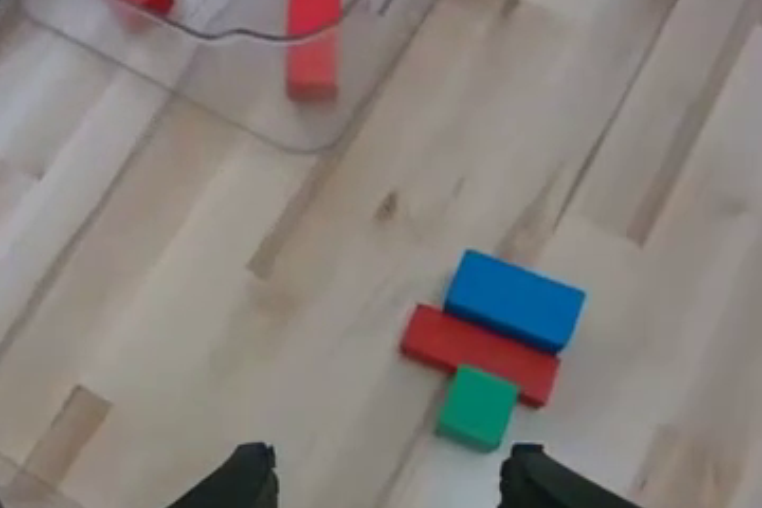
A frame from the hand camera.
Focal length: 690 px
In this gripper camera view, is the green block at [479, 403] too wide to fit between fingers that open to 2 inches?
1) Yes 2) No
2
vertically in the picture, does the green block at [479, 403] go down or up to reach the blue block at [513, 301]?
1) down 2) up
2
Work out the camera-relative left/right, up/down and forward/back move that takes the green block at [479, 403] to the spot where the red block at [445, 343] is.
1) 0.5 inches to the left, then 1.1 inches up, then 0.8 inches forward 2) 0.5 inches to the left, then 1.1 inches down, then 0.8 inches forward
1
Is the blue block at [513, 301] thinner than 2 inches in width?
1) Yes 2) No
1
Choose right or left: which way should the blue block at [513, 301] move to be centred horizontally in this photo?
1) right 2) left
2
